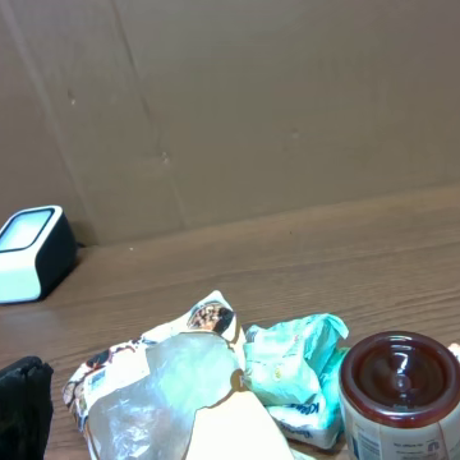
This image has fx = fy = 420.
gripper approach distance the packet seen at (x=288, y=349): 166mm
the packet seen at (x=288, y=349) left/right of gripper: Right
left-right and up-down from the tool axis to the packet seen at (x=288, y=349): Right by 13mm, then down by 134mm
